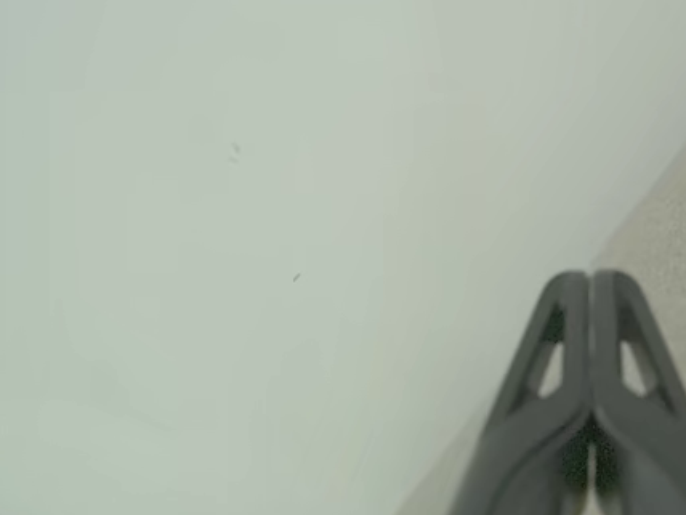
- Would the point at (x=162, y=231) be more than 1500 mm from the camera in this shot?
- No.
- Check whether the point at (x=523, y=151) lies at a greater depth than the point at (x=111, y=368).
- No.
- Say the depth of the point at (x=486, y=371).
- 783 mm.
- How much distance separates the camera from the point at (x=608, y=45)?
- 560 mm.
